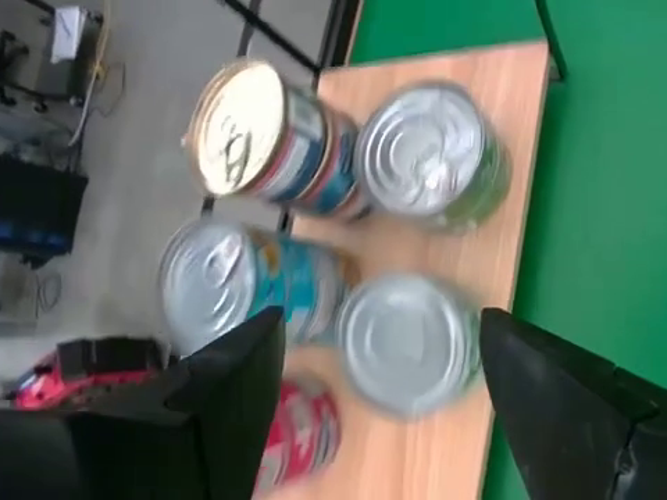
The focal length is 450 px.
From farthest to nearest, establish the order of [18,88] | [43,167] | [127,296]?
[18,88], [43,167], [127,296]

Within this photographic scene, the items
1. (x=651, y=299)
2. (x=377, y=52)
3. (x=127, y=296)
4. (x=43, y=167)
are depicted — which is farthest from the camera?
(x=43, y=167)

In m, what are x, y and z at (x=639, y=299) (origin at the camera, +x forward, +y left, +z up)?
(0.277, -0.192, -0.031)

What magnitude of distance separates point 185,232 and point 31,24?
3.62 m

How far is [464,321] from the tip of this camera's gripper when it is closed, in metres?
0.15

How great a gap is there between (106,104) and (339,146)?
8.507ft

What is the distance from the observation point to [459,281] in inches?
11.79

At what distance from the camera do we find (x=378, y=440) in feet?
1.03

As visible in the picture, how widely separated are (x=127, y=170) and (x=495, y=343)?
2.42 metres

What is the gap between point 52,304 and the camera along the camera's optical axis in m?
2.48

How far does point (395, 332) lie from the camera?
0.25 meters

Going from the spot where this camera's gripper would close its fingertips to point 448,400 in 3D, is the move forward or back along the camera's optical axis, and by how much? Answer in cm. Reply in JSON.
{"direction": "forward", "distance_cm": 12.5}

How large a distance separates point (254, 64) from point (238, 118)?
3.3 centimetres

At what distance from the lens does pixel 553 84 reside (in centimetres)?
32.9

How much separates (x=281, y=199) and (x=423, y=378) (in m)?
0.13

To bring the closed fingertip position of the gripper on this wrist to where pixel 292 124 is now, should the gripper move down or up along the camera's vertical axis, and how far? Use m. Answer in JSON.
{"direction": "up", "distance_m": 0.091}

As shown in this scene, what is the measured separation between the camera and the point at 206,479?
0.06 metres

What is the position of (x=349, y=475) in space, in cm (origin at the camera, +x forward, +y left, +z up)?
(32.2, -1.2, -16.3)

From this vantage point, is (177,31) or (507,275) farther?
(177,31)

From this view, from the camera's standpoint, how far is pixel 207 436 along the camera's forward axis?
6.2 centimetres

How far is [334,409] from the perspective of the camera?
335mm

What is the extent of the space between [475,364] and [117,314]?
2152 millimetres

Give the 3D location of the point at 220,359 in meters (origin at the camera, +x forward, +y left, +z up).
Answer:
(0.077, 0.019, -0.019)

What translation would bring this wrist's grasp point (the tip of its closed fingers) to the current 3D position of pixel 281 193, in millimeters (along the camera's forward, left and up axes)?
(165, 43, 54)

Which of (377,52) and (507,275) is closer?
(507,275)

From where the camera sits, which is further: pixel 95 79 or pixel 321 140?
pixel 95 79

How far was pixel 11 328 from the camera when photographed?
2.71 meters
